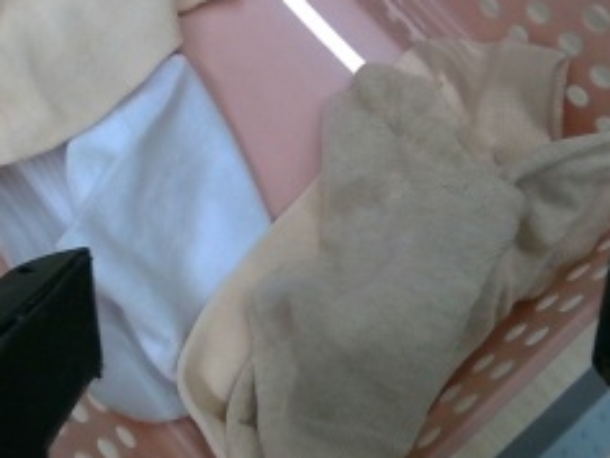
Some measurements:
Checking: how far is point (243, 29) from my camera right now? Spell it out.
Nine inches.
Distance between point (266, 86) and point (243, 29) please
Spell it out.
One inch.
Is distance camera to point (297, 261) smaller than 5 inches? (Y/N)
N.
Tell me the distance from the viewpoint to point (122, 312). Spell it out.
Eight inches.
